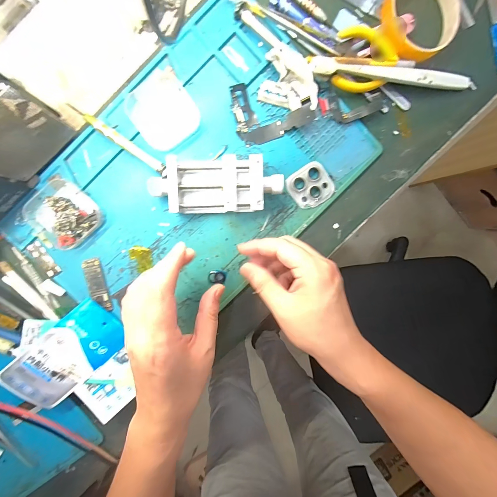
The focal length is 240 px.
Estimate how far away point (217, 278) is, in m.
0.287
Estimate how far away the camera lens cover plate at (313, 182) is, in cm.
28.0
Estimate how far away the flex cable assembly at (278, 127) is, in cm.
26.7
